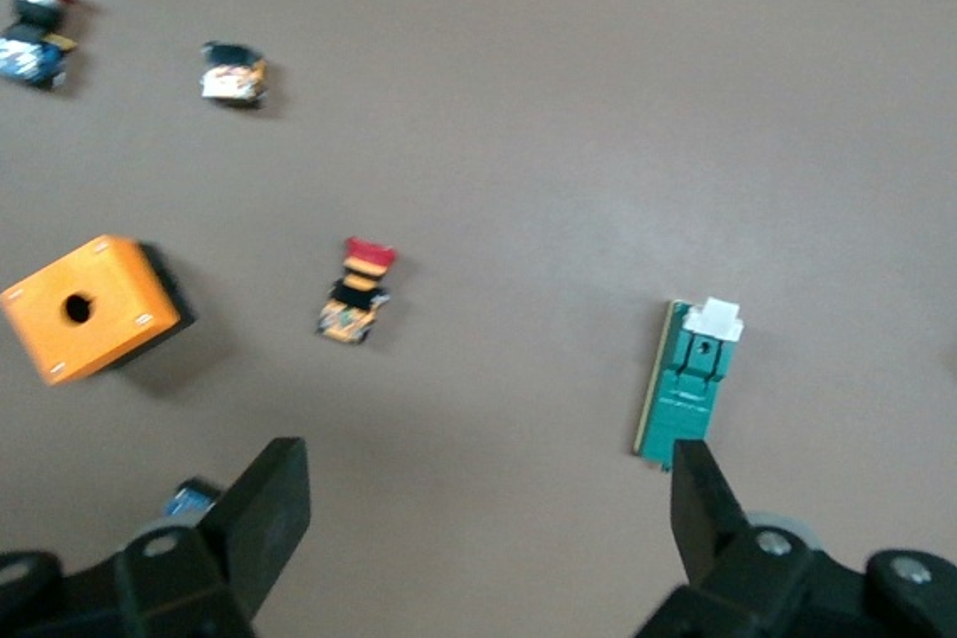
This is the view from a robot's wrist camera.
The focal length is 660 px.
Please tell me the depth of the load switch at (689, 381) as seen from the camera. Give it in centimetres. 48.0 cm.
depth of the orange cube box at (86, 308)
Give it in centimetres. 45.2 cm.
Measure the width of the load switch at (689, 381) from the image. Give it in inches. 1.9 in.
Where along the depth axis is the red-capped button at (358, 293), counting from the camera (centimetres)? 48.0 cm.
